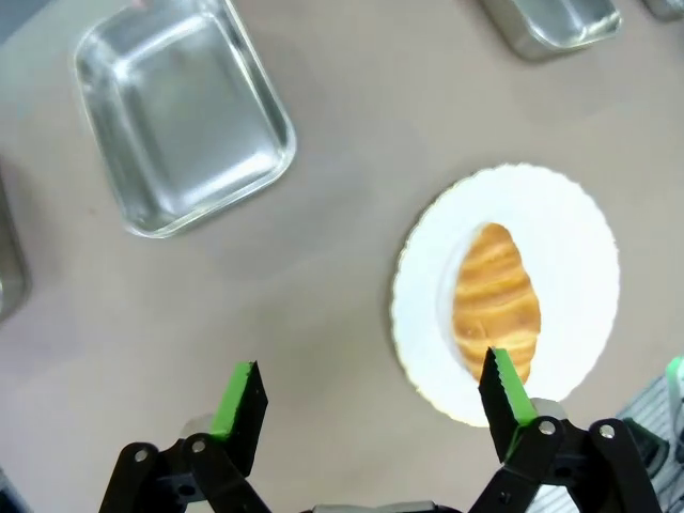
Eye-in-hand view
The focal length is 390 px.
From this vantage point, how far off is the bare table at <322, 322>?

30.1 centimetres

From this vantage point, how far off is the point at <188, 405>?

29.9 centimetres

From this vantage point, how far off is the plate at <572, 229>?

30.1 centimetres

From this vantage point, how far off is the point at <207, 310>?

29.3 centimetres

From this vantage point, how far off is the point at <217, 476>?

8.3 centimetres

From this vantage point, how far off is the point at <617, 276>?

30.4 centimetres

